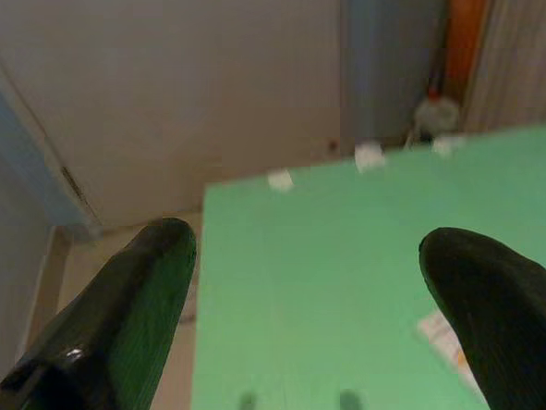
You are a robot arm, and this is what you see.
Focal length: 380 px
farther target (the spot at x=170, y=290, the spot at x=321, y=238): The spot at x=321, y=238.
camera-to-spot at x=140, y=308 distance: 6.8 centimetres.
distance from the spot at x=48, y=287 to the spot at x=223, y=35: 80.4 centimetres.
